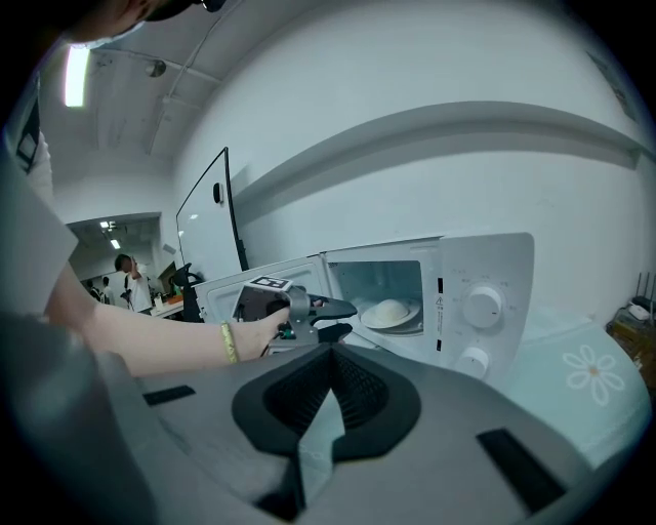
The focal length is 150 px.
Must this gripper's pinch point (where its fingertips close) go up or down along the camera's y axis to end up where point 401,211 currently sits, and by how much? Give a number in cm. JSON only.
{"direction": "up", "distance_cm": 29.5}

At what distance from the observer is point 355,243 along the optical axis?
79.5 cm

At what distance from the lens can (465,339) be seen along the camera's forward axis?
13.9cm

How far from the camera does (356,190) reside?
2.410 ft

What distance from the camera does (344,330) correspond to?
254 millimetres

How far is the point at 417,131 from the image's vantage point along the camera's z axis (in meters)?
0.54

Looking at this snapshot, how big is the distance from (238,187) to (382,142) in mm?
917

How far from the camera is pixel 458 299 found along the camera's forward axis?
146 mm

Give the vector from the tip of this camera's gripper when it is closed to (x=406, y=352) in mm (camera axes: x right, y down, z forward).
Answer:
(165, 131, 170)

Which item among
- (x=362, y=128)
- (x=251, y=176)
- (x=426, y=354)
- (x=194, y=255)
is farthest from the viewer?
(x=194, y=255)

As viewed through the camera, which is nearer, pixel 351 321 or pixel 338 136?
pixel 351 321

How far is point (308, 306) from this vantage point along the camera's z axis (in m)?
0.20

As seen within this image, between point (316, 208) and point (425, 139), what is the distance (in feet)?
2.18

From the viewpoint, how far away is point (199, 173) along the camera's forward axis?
1.17 m

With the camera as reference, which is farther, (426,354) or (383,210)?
(383,210)

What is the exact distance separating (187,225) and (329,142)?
4.647ft

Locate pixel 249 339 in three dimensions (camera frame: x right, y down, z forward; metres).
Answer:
(-0.096, 0.092, 0.163)

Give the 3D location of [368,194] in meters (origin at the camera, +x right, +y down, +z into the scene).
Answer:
(0.190, -0.342, 0.713)

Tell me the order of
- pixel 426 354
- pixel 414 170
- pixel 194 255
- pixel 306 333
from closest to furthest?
pixel 306 333, pixel 426 354, pixel 414 170, pixel 194 255

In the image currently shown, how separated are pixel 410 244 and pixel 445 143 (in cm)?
71.2

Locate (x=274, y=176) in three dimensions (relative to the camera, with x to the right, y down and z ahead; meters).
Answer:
(-0.333, -0.518, 0.825)

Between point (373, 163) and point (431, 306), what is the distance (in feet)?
2.37

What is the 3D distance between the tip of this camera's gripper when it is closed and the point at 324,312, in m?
0.14

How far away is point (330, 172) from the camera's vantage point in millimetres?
769

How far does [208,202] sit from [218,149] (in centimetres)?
58.2

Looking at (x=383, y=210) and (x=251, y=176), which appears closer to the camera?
(x=383, y=210)

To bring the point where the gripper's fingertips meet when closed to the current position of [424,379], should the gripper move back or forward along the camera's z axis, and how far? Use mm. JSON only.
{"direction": "back", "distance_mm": 51}
